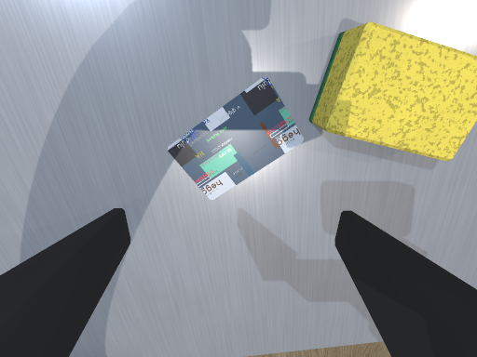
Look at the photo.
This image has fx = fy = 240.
Which direction, left or right, aligns the end effector with the sponge seen at x=398, y=92?
[A] left
[B] right
B
Which way should you move, and how far in each direction, so you point directly at the card seen at x=237, y=139, in millimeters?
Right 2 millimeters, up 13 millimeters
Is pixel x=274, y=142 on the gripper's right or left side?
[A] right
[B] left
A
